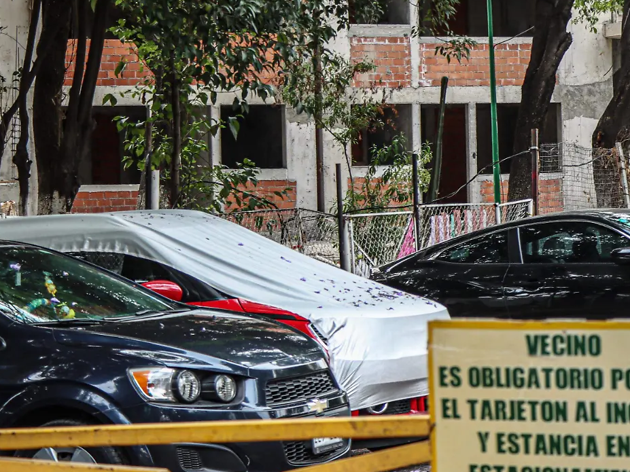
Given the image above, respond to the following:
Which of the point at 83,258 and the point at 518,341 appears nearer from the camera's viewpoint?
the point at 518,341

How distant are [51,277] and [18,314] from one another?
1.98 ft

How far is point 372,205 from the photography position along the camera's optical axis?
1912cm

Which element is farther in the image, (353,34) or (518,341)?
(353,34)

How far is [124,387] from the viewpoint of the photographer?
6580 millimetres

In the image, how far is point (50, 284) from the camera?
7571 millimetres

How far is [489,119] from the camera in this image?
28089mm

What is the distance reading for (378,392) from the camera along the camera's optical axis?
27.2 ft

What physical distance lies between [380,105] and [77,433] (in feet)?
67.5

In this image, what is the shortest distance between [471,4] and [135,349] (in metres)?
23.5

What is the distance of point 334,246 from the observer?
15.8 metres

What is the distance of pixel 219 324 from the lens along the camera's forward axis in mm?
7410

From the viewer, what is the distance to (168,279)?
9.26m

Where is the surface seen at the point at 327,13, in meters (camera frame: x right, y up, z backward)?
(0.15, 2.57, -14.97)

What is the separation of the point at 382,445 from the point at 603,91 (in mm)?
20876

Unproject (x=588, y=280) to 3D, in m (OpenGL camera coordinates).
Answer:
(2.56, -0.42, -12.01)

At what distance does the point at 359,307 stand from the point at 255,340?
1.64 meters

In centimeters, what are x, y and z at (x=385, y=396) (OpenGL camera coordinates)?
(45, -103, -836)

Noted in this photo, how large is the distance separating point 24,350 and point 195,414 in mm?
945

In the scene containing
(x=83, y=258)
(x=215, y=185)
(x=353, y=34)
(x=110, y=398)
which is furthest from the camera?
(x=353, y=34)

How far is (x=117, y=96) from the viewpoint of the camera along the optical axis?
2506cm

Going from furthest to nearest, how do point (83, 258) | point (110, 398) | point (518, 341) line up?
point (83, 258)
point (110, 398)
point (518, 341)

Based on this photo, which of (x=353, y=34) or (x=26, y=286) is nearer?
(x=26, y=286)
